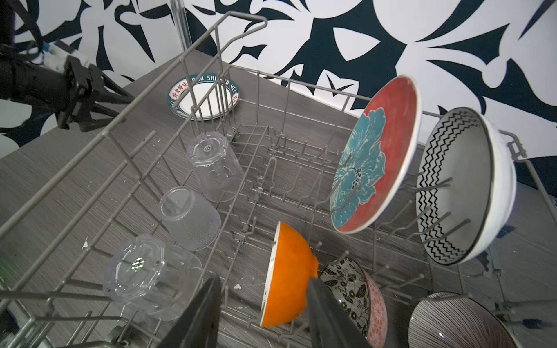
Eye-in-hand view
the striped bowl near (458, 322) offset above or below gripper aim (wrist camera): 17.5 centimetres down.
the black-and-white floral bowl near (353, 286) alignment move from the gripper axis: 10.3 centimetres to the right, 13.2 centimetres down.
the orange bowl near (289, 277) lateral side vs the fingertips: Right.
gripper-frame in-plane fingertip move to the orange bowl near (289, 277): 2.1 centimetres to the right, 9.1 centimetres down.
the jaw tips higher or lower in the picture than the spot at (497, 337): Higher.
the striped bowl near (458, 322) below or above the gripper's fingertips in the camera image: Below.
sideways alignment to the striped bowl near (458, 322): 23.9 centimetres to the right.
